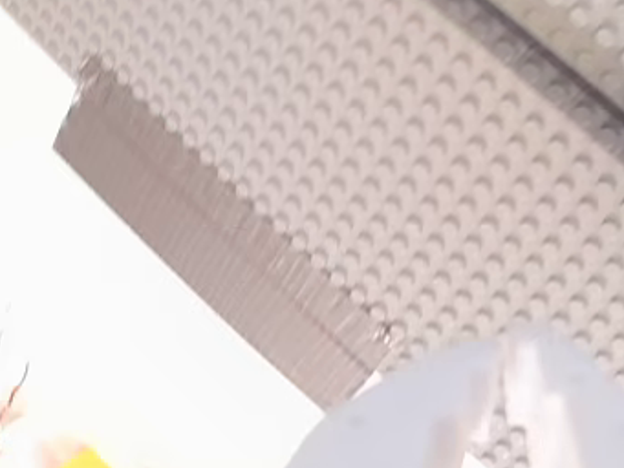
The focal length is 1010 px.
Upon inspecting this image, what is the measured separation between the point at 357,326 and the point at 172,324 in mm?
80

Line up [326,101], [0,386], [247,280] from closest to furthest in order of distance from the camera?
1. [326,101]
2. [247,280]
3. [0,386]

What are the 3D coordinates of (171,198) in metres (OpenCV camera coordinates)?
(-0.047, -0.011, 0.331)

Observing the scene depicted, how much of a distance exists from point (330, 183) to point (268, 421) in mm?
98

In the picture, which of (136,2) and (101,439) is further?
(101,439)

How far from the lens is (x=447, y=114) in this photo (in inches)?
10.35

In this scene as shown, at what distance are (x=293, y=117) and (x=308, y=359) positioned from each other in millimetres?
81

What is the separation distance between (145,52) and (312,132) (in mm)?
67

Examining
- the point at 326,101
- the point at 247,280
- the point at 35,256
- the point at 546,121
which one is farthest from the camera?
the point at 35,256

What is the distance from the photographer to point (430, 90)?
0.862 ft

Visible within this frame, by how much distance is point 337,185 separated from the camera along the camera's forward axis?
291 mm

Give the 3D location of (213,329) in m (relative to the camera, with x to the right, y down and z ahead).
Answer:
(-0.034, 0.033, 0.343)

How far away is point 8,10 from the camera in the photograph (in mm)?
348

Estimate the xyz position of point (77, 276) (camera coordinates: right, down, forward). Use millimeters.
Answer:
(-91, 18, 376)

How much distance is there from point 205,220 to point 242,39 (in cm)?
6.5

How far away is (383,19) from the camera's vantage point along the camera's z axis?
0.859 ft

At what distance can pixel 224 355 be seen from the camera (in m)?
0.344

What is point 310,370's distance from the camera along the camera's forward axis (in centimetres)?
32.4

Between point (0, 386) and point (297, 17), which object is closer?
point (297, 17)

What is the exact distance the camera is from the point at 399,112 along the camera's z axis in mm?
271

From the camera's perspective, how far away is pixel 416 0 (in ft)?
0.833

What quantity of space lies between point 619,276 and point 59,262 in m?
0.219
